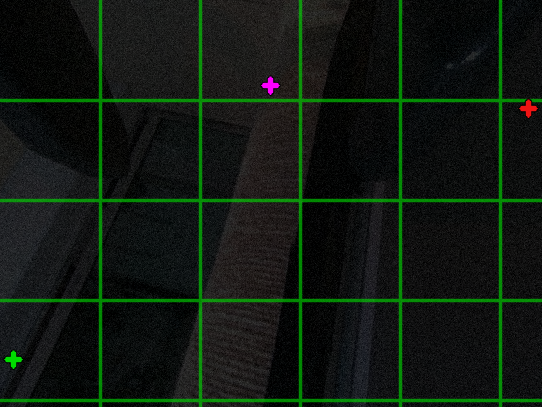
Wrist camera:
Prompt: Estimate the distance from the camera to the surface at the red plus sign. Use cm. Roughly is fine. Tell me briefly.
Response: Roughly 12 cm.

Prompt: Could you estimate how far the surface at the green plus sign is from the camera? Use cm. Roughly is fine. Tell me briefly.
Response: Approximately 103 cm.

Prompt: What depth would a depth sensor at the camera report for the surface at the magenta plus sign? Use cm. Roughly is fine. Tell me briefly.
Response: It's about 14 cm away.

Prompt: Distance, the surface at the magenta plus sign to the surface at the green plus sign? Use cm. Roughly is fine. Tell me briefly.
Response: They're about 128 cm apart.

